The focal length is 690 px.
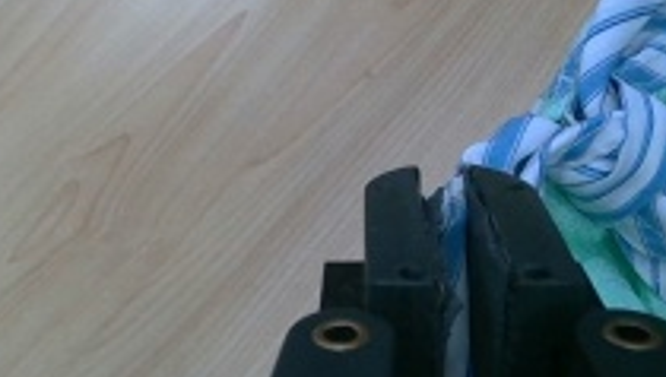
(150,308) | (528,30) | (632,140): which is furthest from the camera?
(528,30)

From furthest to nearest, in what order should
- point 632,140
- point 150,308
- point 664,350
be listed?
point 150,308
point 632,140
point 664,350

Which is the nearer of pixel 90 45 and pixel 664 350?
pixel 664 350

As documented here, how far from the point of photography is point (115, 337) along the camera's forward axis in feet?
0.757

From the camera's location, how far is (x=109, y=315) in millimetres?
235

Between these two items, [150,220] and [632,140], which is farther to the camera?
[150,220]

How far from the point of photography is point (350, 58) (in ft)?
0.893

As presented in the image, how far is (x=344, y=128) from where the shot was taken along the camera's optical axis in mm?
257

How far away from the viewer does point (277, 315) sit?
22.7 centimetres

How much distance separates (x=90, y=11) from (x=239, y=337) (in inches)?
6.43

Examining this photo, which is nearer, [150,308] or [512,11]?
[150,308]

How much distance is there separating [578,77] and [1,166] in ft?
0.749

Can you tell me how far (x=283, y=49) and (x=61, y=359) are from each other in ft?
0.460

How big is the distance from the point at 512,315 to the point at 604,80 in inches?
2.22

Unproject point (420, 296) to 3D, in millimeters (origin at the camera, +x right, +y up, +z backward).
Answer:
(10, -12, -75)

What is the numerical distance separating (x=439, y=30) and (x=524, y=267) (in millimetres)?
211

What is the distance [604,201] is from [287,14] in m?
0.197

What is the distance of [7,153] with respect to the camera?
271mm

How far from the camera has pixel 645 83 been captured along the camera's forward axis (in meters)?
0.126

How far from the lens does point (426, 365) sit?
0.249 feet

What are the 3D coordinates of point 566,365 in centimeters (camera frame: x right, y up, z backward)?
(2.5, -1.9, -7.3)

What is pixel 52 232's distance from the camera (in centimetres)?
25.3

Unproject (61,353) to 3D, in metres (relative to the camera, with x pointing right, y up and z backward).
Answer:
(-0.089, -0.054, -0.230)
